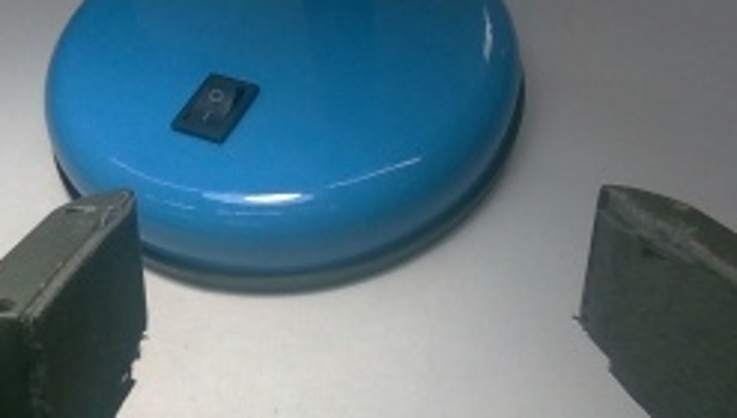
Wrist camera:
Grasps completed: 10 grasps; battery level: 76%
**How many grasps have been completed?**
10 grasps have been completed.

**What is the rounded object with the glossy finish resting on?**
It is resting on a plain, pale surface.

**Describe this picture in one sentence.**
A shiny blue rounded base with a black rocker switch sits on a pale surface, with two dark gripper fingers reaching in from the left and right.

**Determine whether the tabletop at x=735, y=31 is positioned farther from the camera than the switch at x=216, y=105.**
yes

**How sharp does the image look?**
Slightly soft and grainy.

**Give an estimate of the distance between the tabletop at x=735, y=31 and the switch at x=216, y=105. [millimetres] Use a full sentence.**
The straight-line distance between the tabletop at x=735, y=31 and the switch at x=216, y=105 is 169 millimeters.

